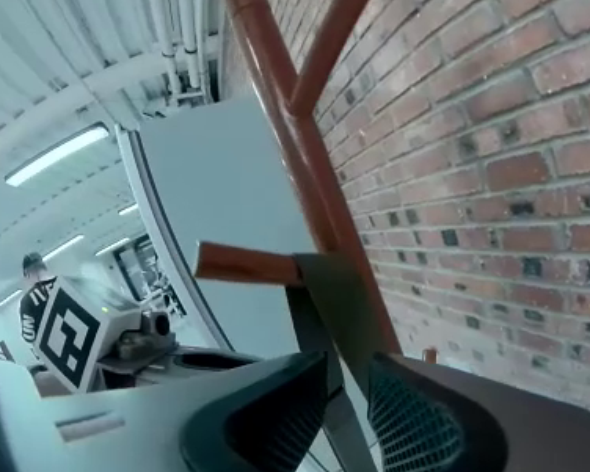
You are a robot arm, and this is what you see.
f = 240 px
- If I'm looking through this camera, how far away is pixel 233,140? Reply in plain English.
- Seen from the camera, pixel 233,140 lies at a depth of 69.8 centimeters.
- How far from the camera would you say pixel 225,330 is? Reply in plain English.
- The distance from the camera to pixel 225,330 is 66.8 centimeters.
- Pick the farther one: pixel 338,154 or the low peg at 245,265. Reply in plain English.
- Of pixel 338,154 and the low peg at 245,265, the one with the larger depth is pixel 338,154.
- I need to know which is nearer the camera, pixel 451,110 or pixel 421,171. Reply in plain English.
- The nearer to the camera, of pixel 451,110 and pixel 421,171, is pixel 451,110.
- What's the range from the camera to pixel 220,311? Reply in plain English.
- From where the picture was taken, pixel 220,311 is about 66.7 centimeters away.
